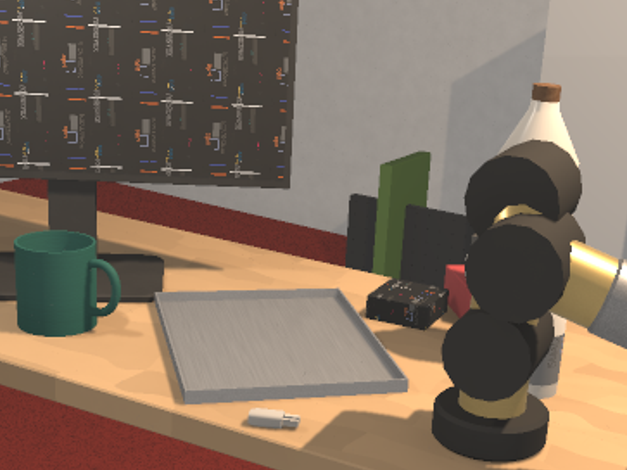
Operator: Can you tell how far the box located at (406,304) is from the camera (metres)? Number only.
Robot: 1.31
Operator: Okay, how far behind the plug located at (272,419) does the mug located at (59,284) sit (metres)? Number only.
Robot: 0.18
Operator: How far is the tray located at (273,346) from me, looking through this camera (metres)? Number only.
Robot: 1.22
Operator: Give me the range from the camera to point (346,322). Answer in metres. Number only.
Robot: 1.31
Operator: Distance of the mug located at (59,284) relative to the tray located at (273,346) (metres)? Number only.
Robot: 0.24
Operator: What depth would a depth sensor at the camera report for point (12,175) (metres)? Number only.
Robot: 1.37
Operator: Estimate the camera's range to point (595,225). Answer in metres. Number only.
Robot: 2.78
